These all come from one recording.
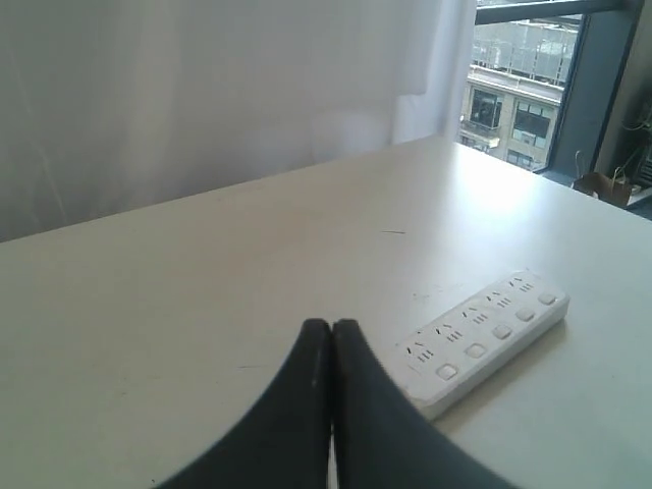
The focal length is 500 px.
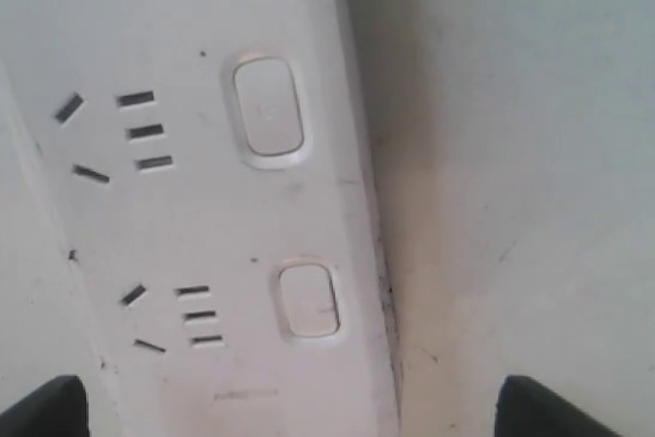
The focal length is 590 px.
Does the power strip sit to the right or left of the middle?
Left.
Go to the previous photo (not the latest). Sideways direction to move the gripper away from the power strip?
Left.
